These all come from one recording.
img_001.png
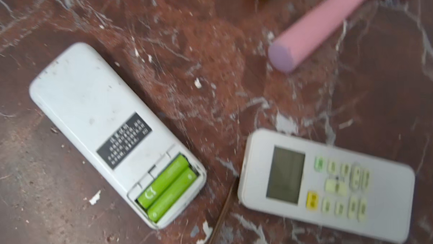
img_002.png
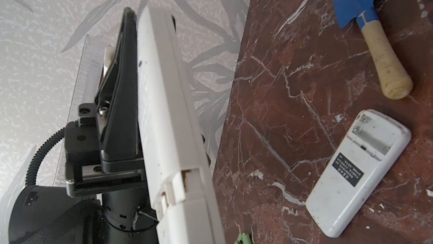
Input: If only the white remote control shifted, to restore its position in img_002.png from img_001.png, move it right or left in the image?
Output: right
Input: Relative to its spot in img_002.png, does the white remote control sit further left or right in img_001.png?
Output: left
